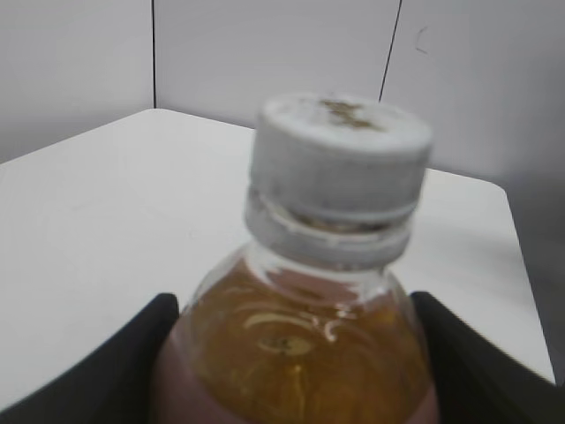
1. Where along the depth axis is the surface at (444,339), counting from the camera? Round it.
I'd estimate 9 centimetres.
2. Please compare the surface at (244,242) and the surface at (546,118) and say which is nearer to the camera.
That would be the surface at (244,242).
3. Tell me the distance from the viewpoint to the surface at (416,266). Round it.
The depth is 42 centimetres.
